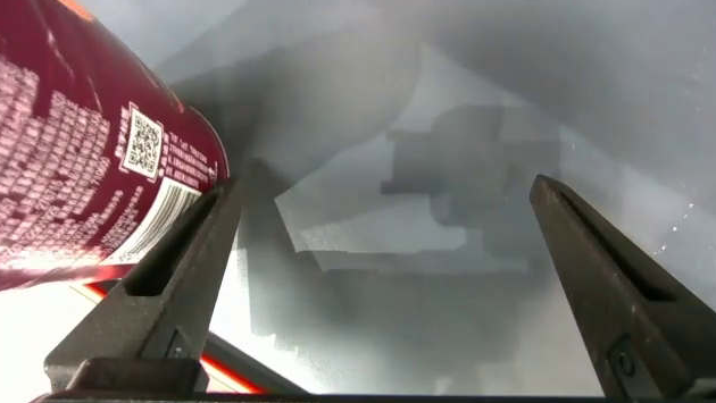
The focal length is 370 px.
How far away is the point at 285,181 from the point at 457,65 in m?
0.082

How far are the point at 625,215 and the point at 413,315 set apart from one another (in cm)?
9.1

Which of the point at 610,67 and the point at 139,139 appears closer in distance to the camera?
the point at 139,139

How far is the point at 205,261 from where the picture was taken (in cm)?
9.7

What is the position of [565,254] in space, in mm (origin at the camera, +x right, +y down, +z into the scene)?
(59, 15, 107)

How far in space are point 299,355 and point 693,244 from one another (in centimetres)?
15.8

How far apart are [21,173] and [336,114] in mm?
101

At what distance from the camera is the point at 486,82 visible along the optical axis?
14.9 cm

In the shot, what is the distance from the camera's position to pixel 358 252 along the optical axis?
0.146 metres

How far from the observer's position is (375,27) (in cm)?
15.1

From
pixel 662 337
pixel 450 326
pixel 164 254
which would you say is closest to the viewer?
pixel 662 337

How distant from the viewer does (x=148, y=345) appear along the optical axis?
69 mm

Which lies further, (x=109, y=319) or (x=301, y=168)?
(x=301, y=168)

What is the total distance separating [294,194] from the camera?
0.147 meters

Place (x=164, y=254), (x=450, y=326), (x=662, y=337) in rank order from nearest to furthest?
(x=662, y=337) < (x=164, y=254) < (x=450, y=326)

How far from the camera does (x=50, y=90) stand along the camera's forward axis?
2.65 inches

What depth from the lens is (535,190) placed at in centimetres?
13.3

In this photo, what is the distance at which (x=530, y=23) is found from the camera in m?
0.154

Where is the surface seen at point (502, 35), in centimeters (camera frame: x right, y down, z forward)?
(5.9, -6.8, 15.2)

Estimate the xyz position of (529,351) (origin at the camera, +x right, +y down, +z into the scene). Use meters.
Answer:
(0.064, 0.057, 0.142)

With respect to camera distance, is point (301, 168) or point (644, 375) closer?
point (644, 375)

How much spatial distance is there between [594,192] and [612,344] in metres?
0.079

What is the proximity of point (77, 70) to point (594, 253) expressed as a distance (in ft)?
0.396
